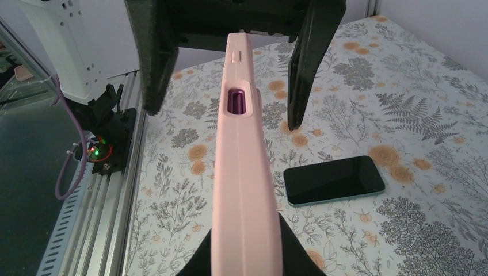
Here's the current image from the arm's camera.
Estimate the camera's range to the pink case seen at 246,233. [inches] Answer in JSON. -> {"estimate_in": 1.6}
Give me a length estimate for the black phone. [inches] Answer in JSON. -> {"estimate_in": 5.8}
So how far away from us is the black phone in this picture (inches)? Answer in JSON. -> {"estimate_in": 15.3}
